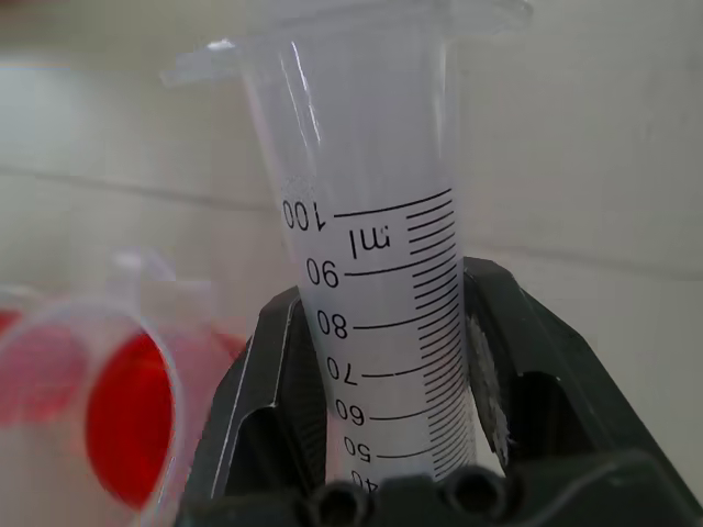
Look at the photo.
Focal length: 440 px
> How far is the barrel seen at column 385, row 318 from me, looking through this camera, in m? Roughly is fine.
0.07
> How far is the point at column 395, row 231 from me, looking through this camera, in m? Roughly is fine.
0.07
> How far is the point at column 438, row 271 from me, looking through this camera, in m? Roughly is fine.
0.07
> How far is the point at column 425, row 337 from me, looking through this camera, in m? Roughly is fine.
0.08
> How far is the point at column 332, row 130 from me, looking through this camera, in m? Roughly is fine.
0.07
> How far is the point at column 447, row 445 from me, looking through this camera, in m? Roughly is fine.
0.09
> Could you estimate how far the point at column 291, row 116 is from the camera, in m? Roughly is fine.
0.07
